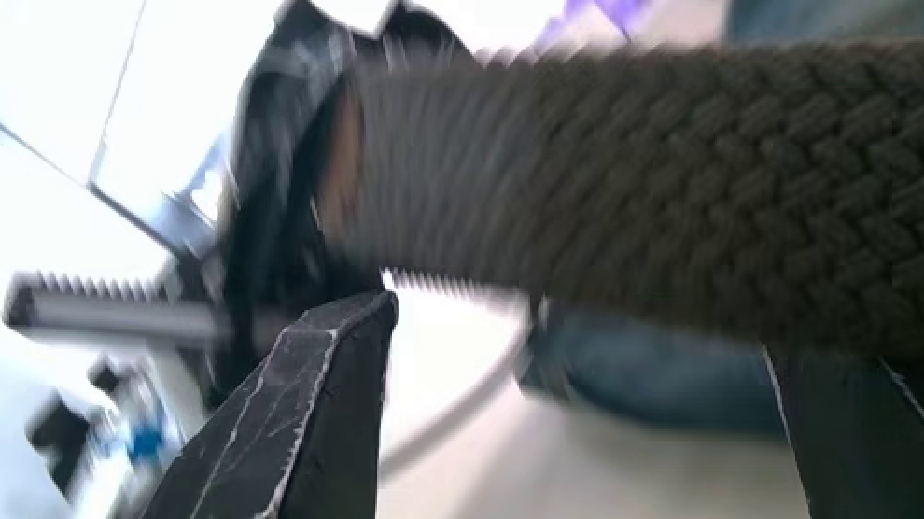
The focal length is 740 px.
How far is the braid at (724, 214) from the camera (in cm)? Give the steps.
Actual size ≈ 2.8 cm
Edges: (724, 51), (724, 331)
Apparent size = 331 − 51 = 280 px
Distance from the camera = focal length × actual size ÷ apparent size = 740 × 2.8 ÷ 280 = 7.4 cm
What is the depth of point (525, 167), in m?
0.08
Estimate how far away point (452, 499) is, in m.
0.36
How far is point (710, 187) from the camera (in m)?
0.07
